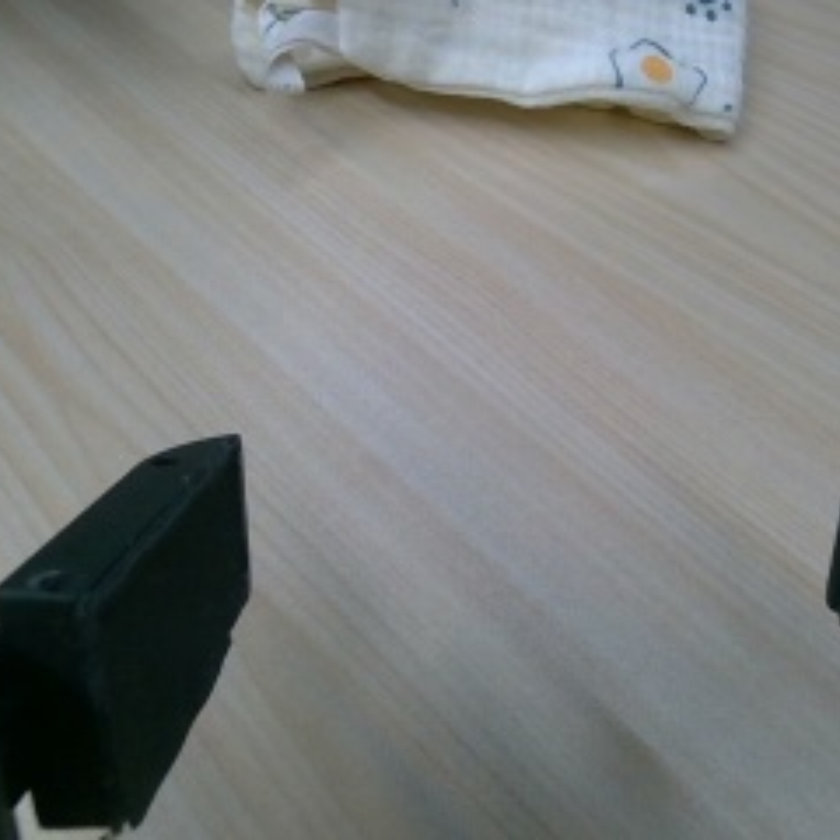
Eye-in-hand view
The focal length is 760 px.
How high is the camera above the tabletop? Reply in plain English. The camera is at 13.4 cm.
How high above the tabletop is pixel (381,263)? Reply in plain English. It's 0.0 cm up.
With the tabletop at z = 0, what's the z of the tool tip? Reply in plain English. I'd estimate 4.0 cm.
